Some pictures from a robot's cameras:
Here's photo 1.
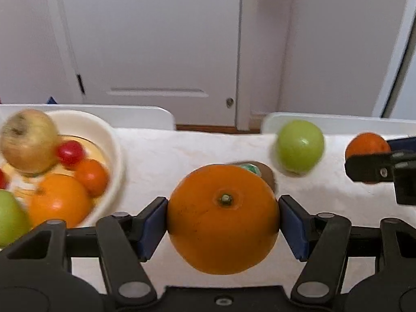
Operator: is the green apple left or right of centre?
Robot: right
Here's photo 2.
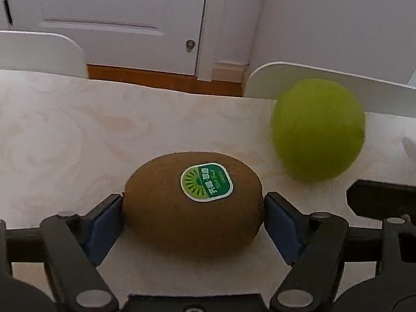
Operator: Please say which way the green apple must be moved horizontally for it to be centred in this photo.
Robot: left
